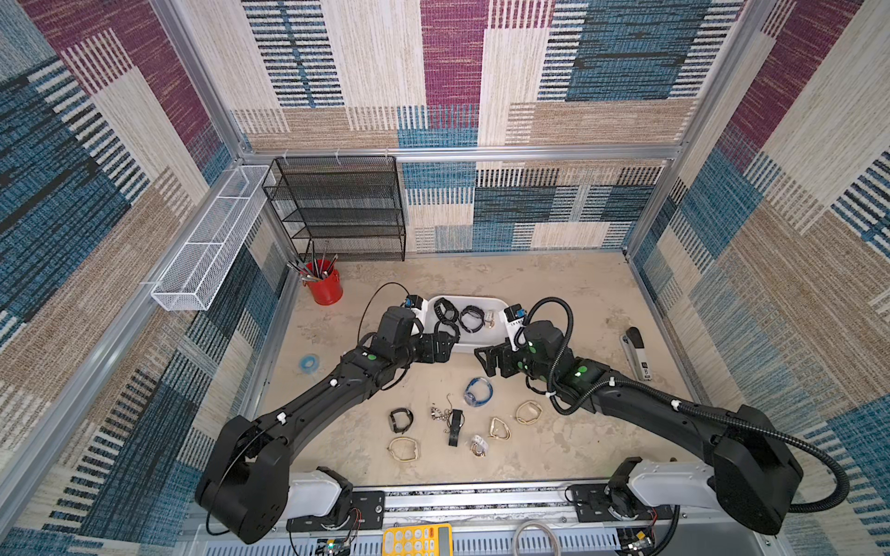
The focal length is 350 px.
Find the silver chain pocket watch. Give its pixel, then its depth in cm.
(436, 414), 87.7 cm
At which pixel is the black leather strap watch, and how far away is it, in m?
(457, 419), 0.877 m
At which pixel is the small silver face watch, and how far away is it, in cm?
(479, 448), 79.2 cm
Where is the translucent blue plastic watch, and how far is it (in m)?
(479, 392), 0.920 m
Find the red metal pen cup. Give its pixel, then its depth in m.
(327, 290), 1.102 m
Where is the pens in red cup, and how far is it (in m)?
(316, 273), 1.070 m
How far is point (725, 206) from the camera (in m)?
0.834
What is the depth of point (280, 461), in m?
0.412
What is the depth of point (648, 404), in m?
0.517
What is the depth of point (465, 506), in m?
0.767
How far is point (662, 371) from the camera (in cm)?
94.9
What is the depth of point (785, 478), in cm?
43.9
